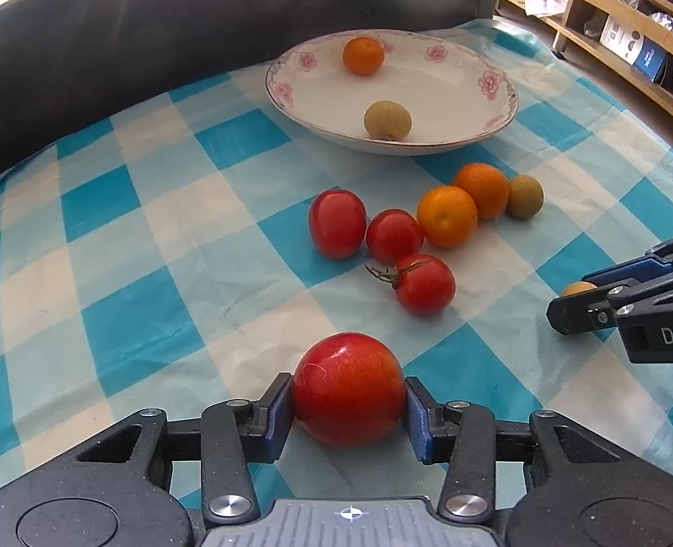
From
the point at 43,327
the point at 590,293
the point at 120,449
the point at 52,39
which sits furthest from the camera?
the point at 52,39

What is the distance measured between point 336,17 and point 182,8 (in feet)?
0.478

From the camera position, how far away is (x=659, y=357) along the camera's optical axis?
101mm

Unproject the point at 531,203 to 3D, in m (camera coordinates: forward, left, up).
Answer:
(0.211, -0.113, 0.042)

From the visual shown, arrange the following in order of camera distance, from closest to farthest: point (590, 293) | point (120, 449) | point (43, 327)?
point (120, 449) → point (590, 293) → point (43, 327)

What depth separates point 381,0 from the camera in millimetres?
329

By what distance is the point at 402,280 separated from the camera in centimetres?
17.5

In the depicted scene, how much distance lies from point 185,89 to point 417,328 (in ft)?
0.924

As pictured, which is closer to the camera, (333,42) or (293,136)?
(293,136)

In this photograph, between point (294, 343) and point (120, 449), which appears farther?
point (294, 343)

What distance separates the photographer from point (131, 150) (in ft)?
0.855

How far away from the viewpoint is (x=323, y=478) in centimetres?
14.0

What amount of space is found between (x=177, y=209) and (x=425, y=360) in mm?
163

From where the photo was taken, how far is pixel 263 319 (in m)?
0.182

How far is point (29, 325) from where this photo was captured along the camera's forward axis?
172 mm

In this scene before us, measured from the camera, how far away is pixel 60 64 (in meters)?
0.238

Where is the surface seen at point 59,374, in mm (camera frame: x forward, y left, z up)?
(157, 136, -47)

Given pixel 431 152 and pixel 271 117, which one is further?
pixel 271 117

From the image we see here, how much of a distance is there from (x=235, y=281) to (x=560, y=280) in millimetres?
172

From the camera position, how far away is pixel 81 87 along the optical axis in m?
0.262

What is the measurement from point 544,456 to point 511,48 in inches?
16.73

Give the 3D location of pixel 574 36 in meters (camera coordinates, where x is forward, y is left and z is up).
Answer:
(0.906, -0.709, 0.736)

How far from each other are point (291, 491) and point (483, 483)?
0.095 m
